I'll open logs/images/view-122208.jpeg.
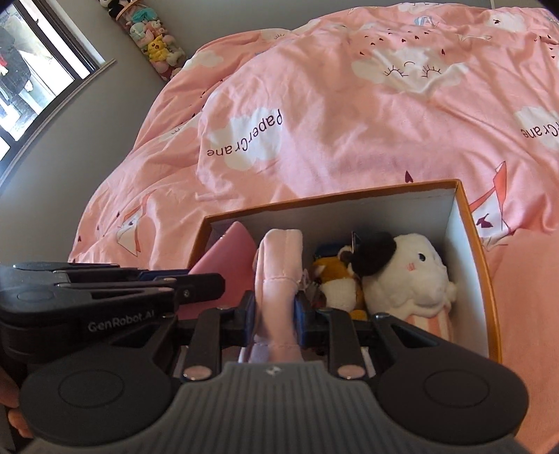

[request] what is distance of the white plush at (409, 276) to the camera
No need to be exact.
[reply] Estimated at 17 cm.
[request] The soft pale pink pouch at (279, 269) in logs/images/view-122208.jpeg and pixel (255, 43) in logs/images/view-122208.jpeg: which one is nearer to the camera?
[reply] Going with the soft pale pink pouch at (279, 269) in logs/images/view-122208.jpeg.
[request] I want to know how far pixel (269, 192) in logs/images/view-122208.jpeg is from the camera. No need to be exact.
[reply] It's roughly 41 cm from the lens.
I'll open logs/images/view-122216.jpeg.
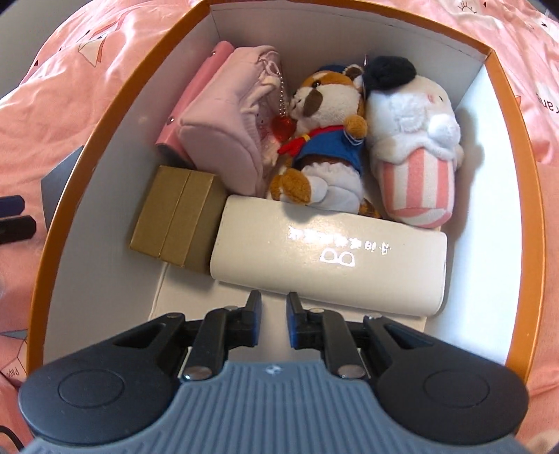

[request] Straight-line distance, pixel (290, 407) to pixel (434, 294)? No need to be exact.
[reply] About 16 cm.
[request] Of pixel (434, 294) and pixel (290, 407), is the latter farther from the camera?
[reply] no
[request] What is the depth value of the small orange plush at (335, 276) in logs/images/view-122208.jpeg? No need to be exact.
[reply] Around 22 cm.
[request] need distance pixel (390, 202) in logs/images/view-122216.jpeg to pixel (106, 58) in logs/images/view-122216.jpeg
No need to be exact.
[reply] About 44 cm apart.
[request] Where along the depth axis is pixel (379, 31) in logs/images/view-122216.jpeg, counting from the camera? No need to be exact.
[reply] Pixel (379, 31) in logs/images/view-122216.jpeg sits about 15 cm away.
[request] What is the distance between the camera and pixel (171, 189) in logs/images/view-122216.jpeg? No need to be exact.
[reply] 18 cm from the camera.
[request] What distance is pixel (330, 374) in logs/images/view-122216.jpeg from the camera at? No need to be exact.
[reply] It's 5 cm away.
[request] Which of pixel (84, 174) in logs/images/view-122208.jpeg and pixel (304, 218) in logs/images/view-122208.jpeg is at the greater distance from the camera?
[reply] Pixel (84, 174) in logs/images/view-122208.jpeg is farther.
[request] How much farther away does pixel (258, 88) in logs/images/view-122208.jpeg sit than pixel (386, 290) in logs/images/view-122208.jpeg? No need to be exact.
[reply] About 25 cm further away.
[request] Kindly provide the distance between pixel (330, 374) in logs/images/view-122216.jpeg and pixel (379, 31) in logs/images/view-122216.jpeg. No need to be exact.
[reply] roughly 22 cm
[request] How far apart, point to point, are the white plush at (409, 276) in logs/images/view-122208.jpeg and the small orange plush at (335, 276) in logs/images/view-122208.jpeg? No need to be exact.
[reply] Looks like 6 cm.
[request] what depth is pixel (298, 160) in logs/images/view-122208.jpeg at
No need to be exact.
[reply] About 36 cm.
